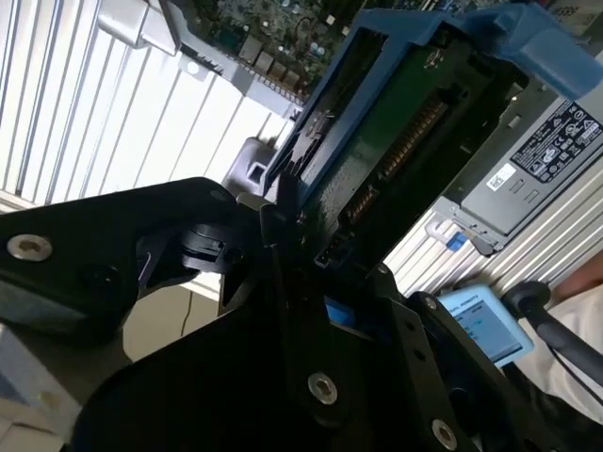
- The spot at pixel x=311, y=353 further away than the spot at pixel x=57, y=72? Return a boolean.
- False
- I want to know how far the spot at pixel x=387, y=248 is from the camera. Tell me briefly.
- The spot at pixel x=387, y=248 has a depth from the camera of 0.113 m.
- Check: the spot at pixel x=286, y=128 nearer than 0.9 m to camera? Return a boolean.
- True
